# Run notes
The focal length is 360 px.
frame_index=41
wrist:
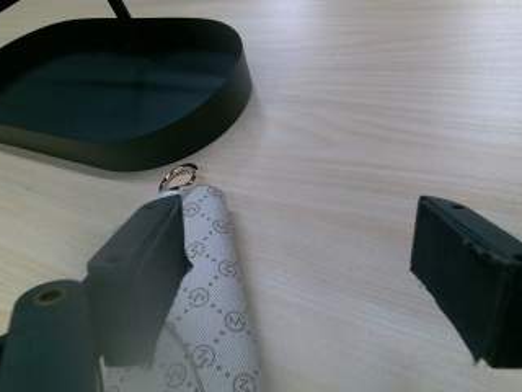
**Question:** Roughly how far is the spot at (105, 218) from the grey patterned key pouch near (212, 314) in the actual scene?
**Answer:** 12.0 cm

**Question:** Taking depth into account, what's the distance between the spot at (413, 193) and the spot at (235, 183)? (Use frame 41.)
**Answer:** 10.2 cm

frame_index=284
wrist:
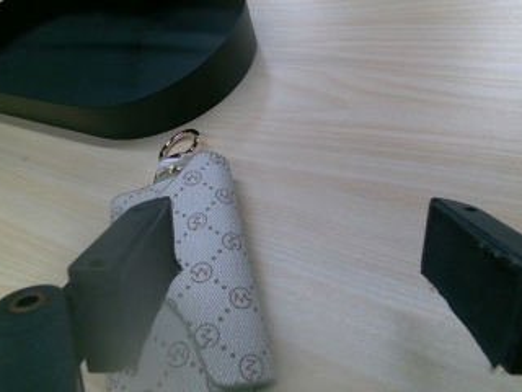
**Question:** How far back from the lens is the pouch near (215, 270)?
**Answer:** 13.7 cm

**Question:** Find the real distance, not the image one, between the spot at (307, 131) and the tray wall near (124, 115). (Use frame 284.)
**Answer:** 11.0 cm

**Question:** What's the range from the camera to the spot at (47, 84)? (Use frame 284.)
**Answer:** 29.9 cm

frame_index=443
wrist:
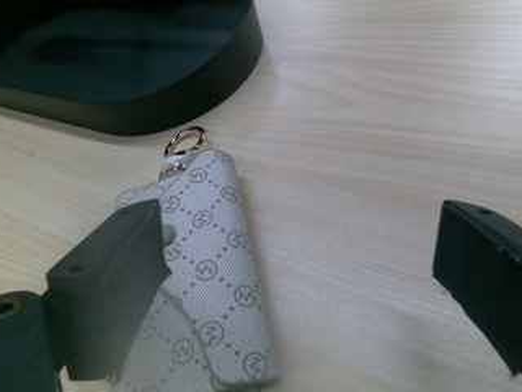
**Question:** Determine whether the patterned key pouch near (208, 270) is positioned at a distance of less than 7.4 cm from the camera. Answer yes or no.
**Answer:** no

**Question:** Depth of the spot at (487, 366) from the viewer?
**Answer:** 12.0 cm

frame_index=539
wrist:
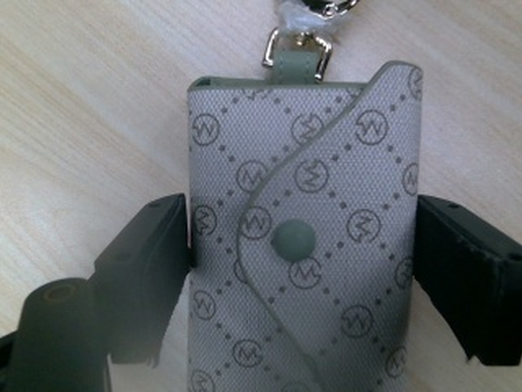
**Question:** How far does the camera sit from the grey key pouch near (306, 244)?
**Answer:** 8.8 cm

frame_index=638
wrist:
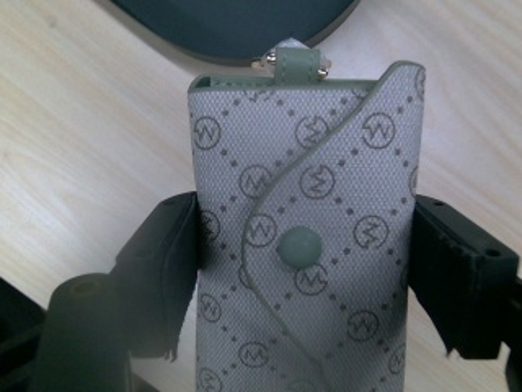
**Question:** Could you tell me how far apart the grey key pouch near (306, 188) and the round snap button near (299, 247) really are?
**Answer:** 1.4 cm

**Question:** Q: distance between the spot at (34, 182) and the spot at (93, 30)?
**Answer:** 9.7 cm

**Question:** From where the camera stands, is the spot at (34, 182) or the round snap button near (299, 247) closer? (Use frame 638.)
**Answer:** the round snap button near (299, 247)

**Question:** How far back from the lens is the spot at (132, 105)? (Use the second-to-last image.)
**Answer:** 11.8 cm

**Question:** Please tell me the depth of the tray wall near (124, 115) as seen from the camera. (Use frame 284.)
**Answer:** 21.5 cm

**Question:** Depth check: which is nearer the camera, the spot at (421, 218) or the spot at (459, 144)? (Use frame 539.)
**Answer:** the spot at (421, 218)

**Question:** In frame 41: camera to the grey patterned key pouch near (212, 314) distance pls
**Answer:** 14.2 cm

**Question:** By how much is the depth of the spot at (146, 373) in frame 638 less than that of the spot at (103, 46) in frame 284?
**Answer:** 7.1 cm

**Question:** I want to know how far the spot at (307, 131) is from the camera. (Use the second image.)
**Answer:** 20.0 cm

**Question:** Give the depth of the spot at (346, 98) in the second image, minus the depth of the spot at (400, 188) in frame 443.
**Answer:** 4.0 cm

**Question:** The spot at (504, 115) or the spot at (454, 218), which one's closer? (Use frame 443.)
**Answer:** the spot at (454, 218)

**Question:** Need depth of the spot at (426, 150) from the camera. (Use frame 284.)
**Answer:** 17.3 cm

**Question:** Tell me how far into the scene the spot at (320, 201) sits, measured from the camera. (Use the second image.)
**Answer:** 17.2 cm

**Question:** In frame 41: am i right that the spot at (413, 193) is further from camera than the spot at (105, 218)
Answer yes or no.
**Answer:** no

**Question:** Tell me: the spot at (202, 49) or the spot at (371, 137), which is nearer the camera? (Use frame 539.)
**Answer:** the spot at (371, 137)

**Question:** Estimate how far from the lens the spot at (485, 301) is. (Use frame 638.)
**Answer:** 6.7 cm

